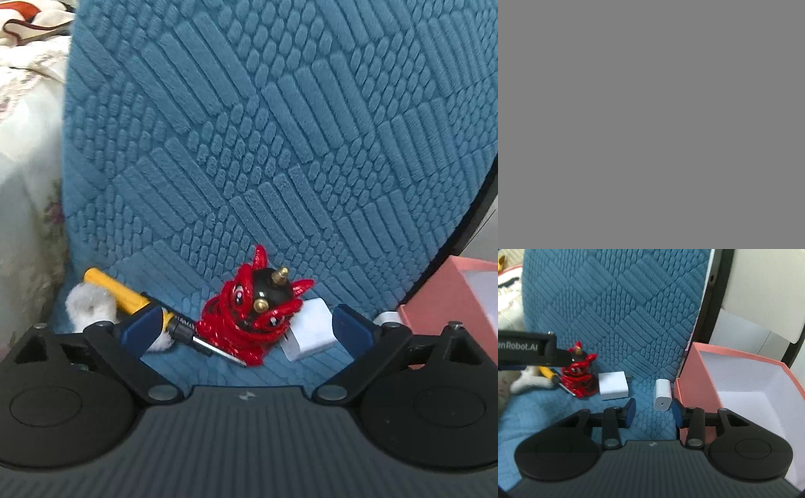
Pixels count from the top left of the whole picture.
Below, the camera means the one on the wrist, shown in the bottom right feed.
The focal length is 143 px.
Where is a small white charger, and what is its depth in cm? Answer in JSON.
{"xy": [662, 395], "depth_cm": 23.2}
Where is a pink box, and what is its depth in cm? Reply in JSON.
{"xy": [692, 371], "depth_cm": 22.3}
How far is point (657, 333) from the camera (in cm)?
23.8
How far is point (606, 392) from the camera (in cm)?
24.3
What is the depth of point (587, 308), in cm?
20.7
